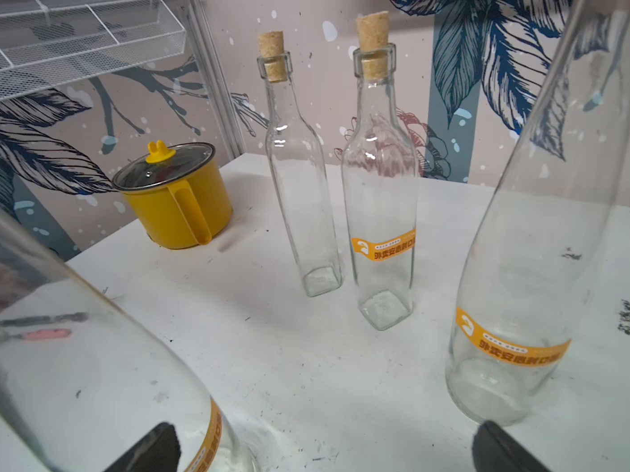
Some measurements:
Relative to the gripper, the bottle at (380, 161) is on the right.
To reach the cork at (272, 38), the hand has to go left.
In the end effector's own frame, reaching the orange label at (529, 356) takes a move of 13 centimetres right, 5 centimetres down and 9 centimetres forward.
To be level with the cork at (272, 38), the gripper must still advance 24 centimetres.
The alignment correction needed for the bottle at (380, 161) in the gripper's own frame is 4 centimetres right and 5 centimetres up.
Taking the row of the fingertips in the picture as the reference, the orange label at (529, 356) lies above it.
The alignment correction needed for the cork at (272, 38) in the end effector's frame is 5 centimetres left and 13 centimetres up.
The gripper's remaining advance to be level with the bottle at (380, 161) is 18 centimetres.
